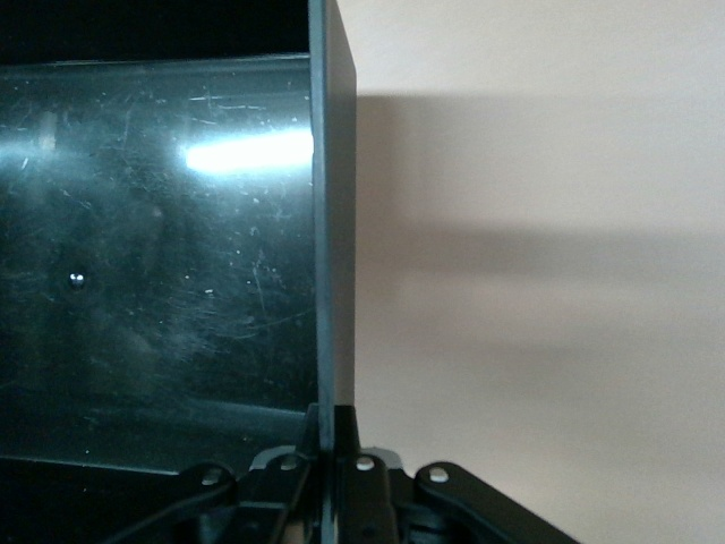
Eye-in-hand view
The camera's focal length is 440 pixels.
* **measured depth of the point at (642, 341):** 27.8 cm
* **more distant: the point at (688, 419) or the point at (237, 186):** the point at (688, 419)
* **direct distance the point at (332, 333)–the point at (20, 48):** 19.5 cm
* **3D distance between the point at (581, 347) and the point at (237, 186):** 23.3 cm
